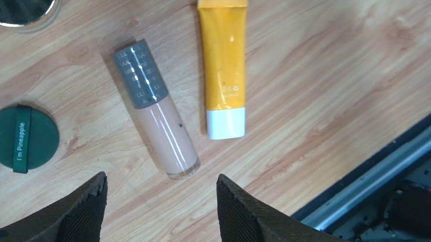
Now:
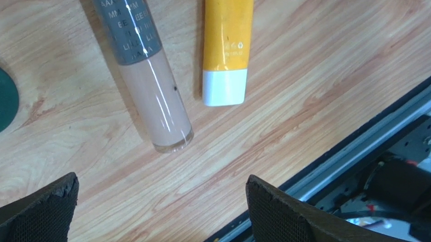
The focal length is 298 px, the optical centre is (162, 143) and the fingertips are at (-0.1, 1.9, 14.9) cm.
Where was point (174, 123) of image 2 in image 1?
[181, 154]
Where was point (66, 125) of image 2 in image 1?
[94, 158]
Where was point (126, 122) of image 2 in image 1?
[144, 154]
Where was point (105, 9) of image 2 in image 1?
[122, 68]
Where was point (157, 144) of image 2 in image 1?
[169, 172]
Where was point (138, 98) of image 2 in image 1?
[151, 134]
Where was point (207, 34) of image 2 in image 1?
[207, 81]
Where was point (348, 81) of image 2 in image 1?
[349, 113]
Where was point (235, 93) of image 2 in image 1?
[236, 128]
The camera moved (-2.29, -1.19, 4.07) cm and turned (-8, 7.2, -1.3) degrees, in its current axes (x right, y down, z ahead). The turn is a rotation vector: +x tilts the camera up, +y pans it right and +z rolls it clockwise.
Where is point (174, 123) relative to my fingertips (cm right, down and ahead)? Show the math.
Same point in image 1: (181, 154)
Lens distortion: small
Without the rotation = (181, 154) rotated by (8, -7.2, 1.3) degrees = (144, 112)
Shift in x = 144 - 174 = -30 px
Pixels from centre = 144 - 162 = -18 px
Depth = (focal length * move right - pixels from centre * move ahead) / shift = (298 * (-2.29) - (-18) * 4.07) / (-30) = (-682.42 - (-73.26)) / (-30) = -609.16 / (-30) = 20.3 cm
Right of the camera = (x - centre x) * depth / focal length = (174 - 162) * 20.3 / 298 = 0.8 cm
Down from the camera = (y - centre y) * depth / focal length = (123 - 143) * 20.3 / 298 = -1.4 cm
From the fingertips = (right, down, depth) - fingertips = (0.8, -1.4, 20.3) - (-0.1, 1.9, 14.9) = (0.9, -3.3, 5.4) cm
Between the fingers? no
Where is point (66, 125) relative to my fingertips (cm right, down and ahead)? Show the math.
Same point in image 1: (94, 158)
Lens distortion: small, but there's too little parallax to triangulate reliably
Estimated depth ~ 20.5 cm
Right of the camera = (x - centre x) * depth / focal length = (66 - 162) * 20.5 / 298 = -6.6 cm
Down from the camera = (y - centre y) * depth / focal length = (125 - 143) * 20.5 / 298 = -1.2 cm
From the fingertips = (right, down, depth) - fingertips = (-6.6, -1.2, 20.5) - (-0.1, 1.9, 14.9) = (-6.5, -3.1, 5.6) cm
Between the fingers? no
